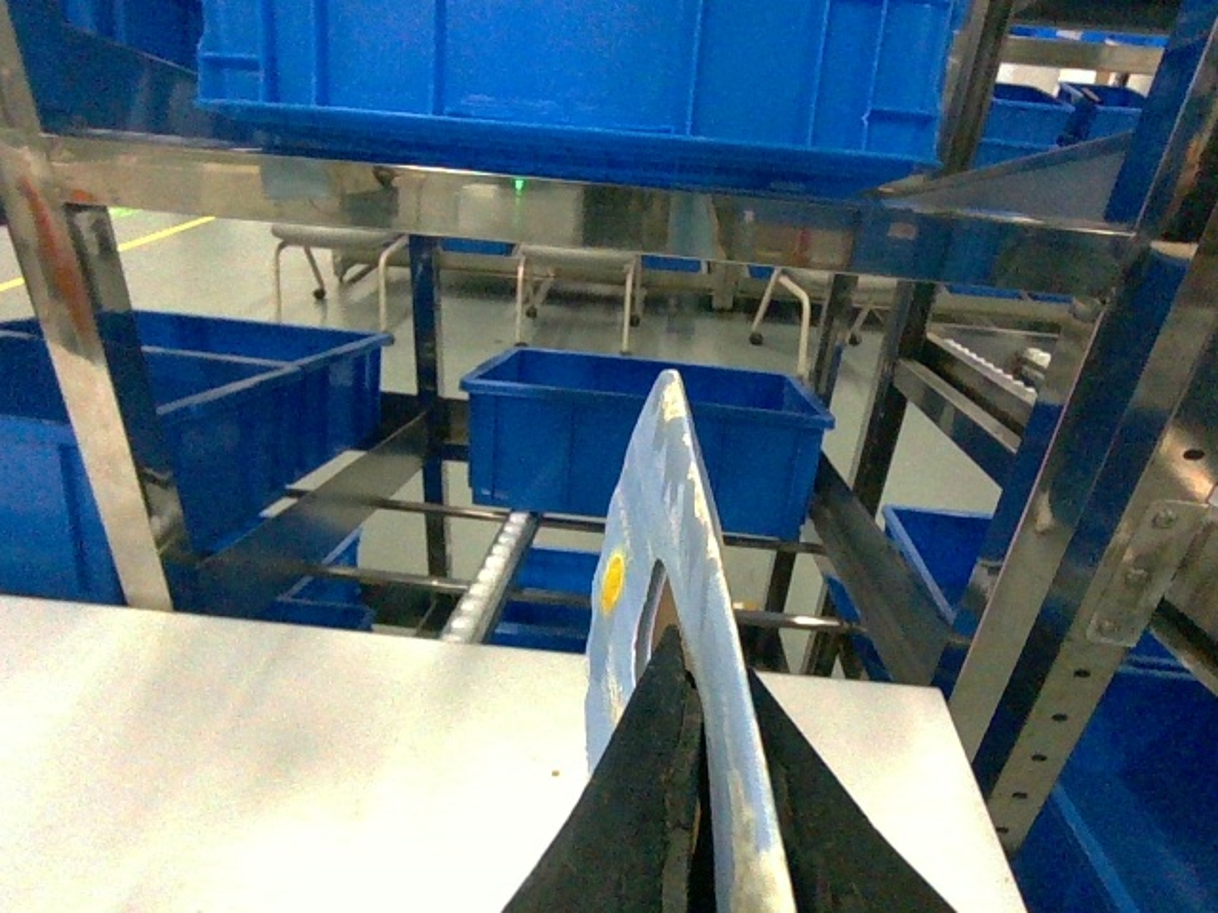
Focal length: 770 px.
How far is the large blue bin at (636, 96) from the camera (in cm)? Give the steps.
Actual span ≈ 40.1 cm
Edges: (200, 96), (941, 96)
Apparent span = 941 − 200 = 741 px
Distance = focal length × actual span / apparent span = 770 × 40.1 / 741 = 41.7 cm
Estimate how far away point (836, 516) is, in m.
1.038
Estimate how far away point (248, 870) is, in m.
0.422
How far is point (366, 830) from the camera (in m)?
0.449
